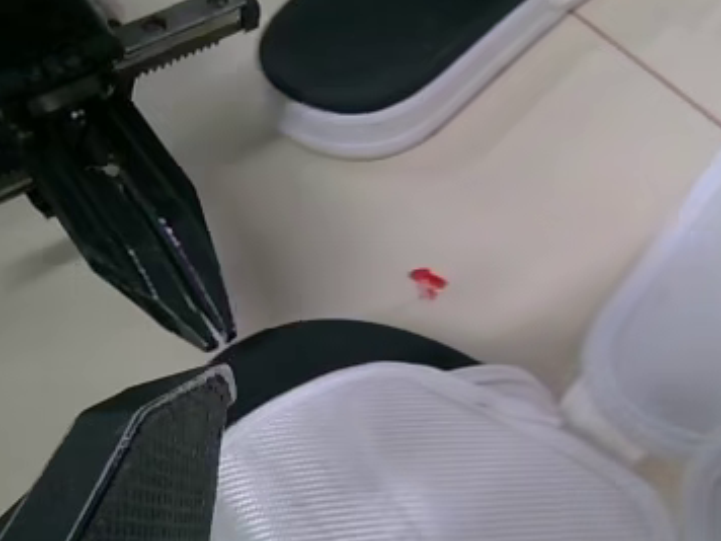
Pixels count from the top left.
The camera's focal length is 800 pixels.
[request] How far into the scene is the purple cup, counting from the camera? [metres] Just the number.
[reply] Not found.
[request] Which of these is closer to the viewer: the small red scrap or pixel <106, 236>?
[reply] pixel <106, 236>
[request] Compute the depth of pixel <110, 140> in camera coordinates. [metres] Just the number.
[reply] 0.221
